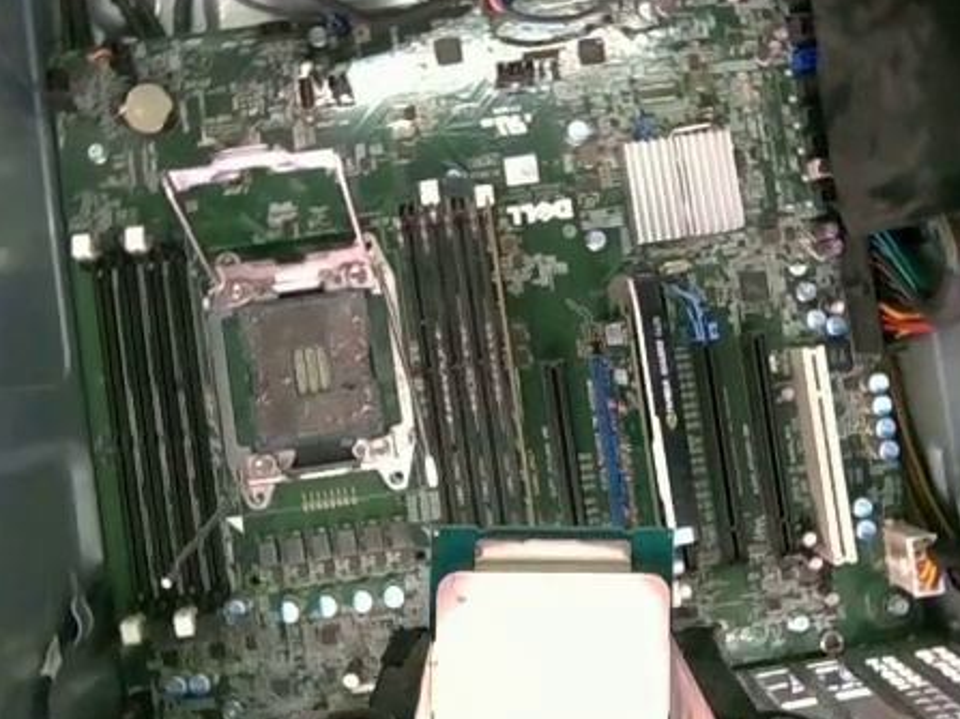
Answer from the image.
the finned silver heatsink at (681,174) breadth	4.3 cm
depth to the finned silver heatsink at (681,174)	34.2 cm
the motherboard observed depth	34.1 cm
